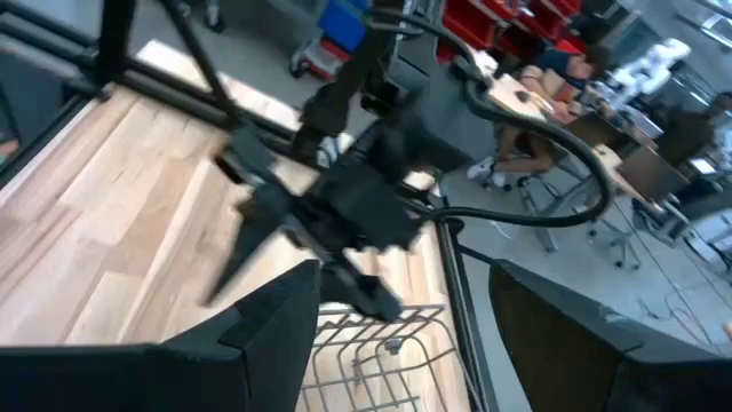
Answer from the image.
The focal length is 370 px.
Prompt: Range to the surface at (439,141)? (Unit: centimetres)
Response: 24.2cm

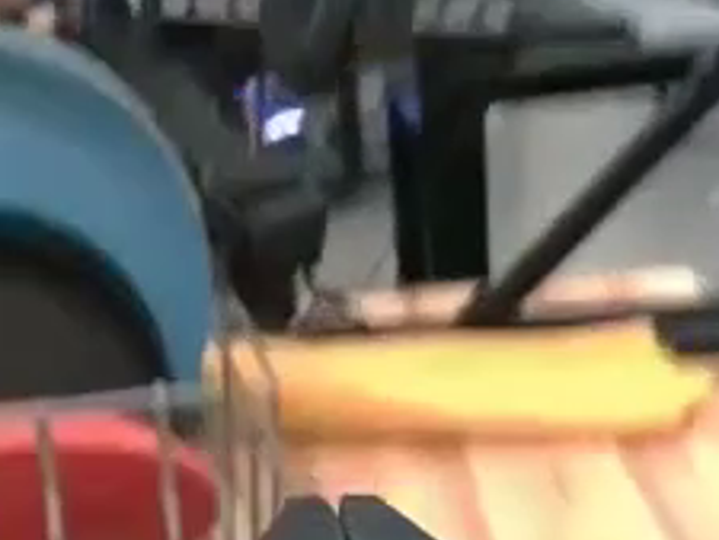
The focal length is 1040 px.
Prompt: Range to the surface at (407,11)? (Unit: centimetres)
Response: 50.3cm

